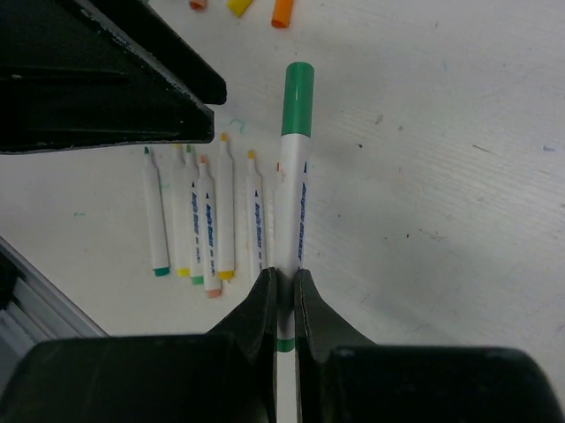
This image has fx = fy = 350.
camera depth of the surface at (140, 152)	30.7cm.
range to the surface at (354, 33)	23.2cm.
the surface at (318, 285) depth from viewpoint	24.1cm.
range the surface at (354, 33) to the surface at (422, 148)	9.2cm.
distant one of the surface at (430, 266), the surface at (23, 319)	The surface at (23, 319).
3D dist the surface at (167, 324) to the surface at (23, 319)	19.9cm.
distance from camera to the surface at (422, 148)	21.5cm.
